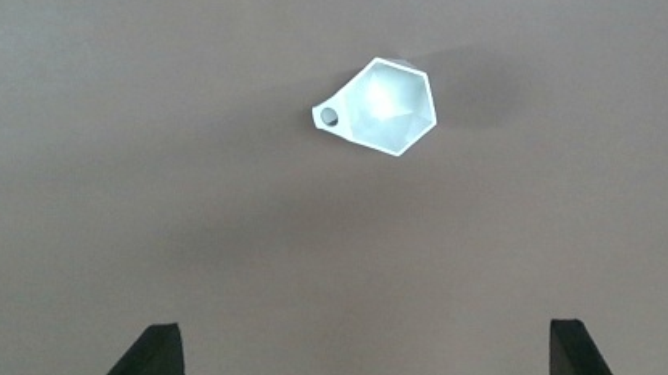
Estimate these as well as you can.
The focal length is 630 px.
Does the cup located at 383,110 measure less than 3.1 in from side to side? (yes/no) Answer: No
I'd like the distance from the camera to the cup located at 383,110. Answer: I'd estimate 0.622 m.
